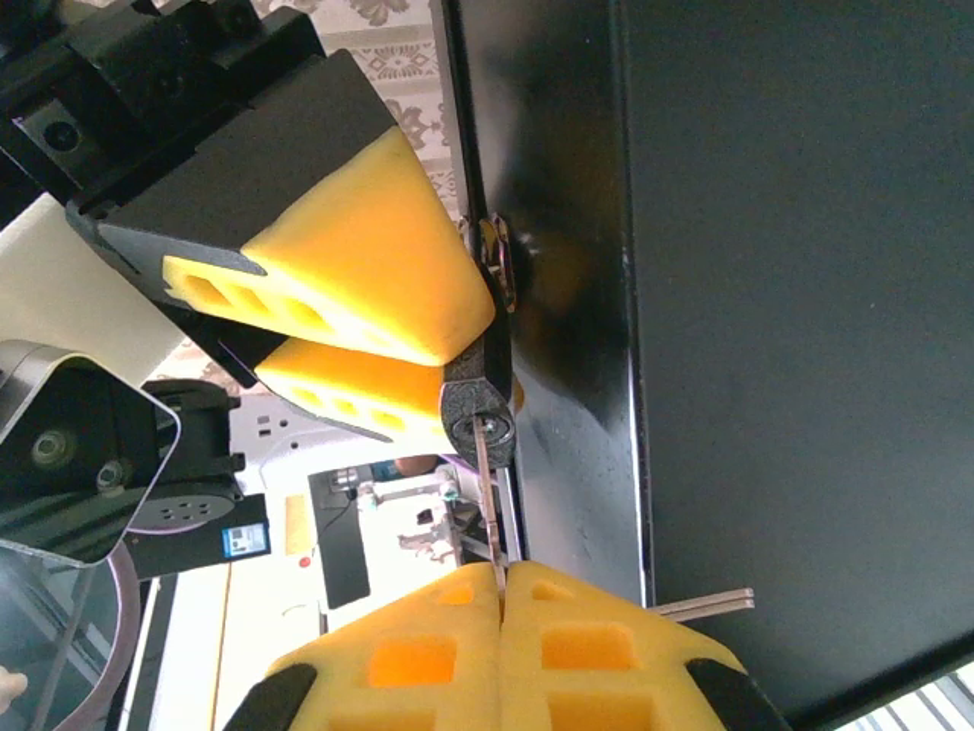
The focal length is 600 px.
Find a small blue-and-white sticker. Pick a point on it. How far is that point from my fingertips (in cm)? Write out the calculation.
Where the fingertips would meet: pixel (499, 591), depth ≈ 9.3 cm
Small blue-and-white sticker: pixel (245, 539), depth ≈ 98.8 cm
Forward = object depth − fingertip depth = 98.8 − 9.3 = 89.5 cm
Right of the fingertips ≈ -41.2 cm
Down from the fingertips ≈ 25.7 cm
Total distance = √(forward² + right² + down²) = √(89.5² + (-41.2)² + 25.7²) = 101.8 cm
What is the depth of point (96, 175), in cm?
12.5
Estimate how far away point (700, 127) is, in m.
0.079
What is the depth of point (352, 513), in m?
1.152
